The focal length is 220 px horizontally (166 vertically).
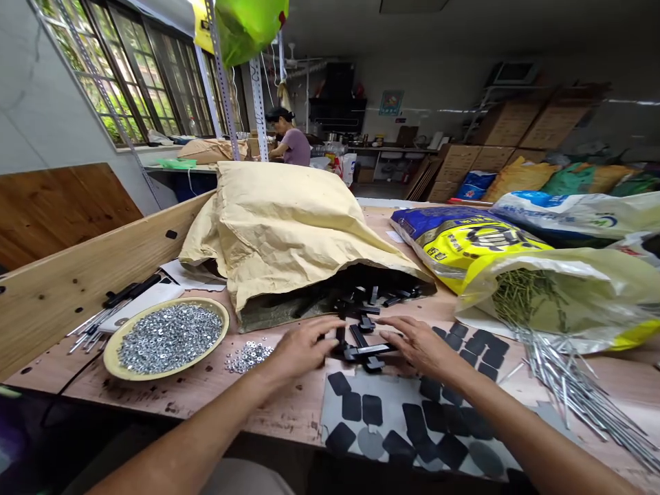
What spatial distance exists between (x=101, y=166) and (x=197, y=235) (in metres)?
0.991

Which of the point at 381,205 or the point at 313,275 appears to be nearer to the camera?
the point at 313,275

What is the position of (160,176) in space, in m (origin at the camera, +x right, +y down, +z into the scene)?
(-1.411, -0.782, 1.668)

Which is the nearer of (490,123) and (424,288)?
(424,288)

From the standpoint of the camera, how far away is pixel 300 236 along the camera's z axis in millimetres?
461

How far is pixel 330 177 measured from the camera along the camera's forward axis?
2.339 feet

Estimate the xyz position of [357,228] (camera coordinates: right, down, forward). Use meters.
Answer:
(0.068, -0.064, 0.571)

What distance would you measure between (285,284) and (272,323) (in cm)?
11.3

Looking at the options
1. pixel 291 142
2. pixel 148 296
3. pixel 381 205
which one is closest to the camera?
pixel 148 296

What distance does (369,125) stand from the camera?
3323 millimetres

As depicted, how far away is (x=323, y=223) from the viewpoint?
55.7 centimetres

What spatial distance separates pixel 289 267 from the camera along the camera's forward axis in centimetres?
44.9

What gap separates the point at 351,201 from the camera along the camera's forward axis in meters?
0.641

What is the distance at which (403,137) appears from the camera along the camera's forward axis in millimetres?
3309

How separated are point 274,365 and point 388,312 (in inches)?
11.20

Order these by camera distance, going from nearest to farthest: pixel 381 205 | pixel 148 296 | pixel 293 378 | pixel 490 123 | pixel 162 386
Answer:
pixel 293 378, pixel 162 386, pixel 148 296, pixel 381 205, pixel 490 123

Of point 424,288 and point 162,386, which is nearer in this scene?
point 162,386

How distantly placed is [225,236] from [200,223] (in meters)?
0.095

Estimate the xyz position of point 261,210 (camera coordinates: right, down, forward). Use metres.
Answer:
(-0.181, -0.129, 0.551)

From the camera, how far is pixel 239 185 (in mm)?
580

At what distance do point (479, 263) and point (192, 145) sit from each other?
7.120 ft

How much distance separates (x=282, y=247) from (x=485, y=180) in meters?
2.490

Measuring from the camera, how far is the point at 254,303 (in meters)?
0.470
